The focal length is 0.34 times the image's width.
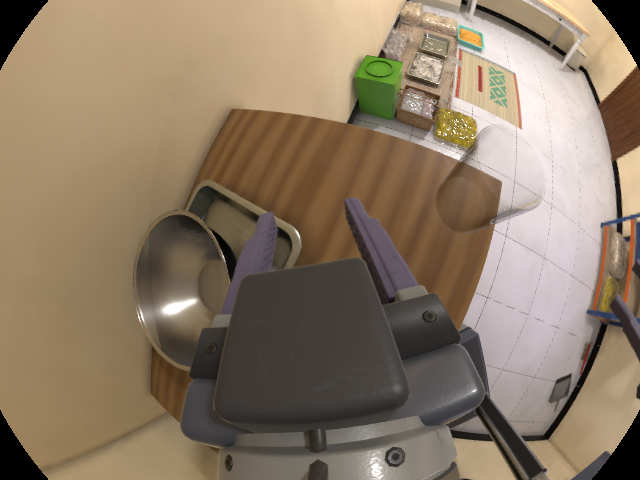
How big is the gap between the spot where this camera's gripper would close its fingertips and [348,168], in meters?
0.23

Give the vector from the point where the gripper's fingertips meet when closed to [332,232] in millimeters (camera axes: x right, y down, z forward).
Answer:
(28, 7, 191)

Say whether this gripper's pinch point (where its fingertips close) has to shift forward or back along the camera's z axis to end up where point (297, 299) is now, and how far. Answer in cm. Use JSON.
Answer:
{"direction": "back", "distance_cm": 12.5}

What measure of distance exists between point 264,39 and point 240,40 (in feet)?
0.31

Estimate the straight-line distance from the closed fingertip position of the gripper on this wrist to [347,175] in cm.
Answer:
22.3

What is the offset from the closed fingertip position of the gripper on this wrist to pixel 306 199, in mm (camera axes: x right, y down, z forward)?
(-16, -51, 208)

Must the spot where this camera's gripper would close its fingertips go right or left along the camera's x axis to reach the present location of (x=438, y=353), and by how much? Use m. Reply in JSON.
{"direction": "right", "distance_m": 0.038}

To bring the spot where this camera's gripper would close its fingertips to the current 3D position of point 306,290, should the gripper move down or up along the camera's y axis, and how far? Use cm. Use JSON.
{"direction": "down", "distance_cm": 3.0}

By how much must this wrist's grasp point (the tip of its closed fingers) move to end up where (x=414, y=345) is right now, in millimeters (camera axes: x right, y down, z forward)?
(33, 48, -118)

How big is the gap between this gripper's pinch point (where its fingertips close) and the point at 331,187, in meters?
0.21

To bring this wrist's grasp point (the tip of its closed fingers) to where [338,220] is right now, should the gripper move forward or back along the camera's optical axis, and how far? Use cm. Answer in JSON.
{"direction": "forward", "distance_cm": 19.1}

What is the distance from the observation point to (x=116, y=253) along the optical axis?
1.001 feet

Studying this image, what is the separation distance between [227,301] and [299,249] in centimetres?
23.1

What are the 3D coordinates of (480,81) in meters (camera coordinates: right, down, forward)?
(1.329, -1.312, 1.114)

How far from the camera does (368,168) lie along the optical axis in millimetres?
355

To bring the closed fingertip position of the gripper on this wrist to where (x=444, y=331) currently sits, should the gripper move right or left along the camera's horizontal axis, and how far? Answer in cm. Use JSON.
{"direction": "right", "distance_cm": 4.3}

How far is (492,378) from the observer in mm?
914

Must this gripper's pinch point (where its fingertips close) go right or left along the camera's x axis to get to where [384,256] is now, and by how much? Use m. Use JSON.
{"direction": "right", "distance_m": 0.037}

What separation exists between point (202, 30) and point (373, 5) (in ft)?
4.35

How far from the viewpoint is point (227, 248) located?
0.30 m
